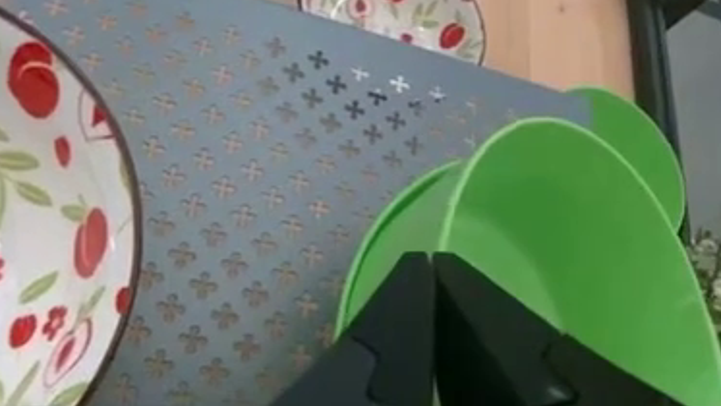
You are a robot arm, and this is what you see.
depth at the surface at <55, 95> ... 144 mm
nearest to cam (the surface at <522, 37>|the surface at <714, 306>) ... the surface at <714, 306>
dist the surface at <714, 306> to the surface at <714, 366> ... 102 mm
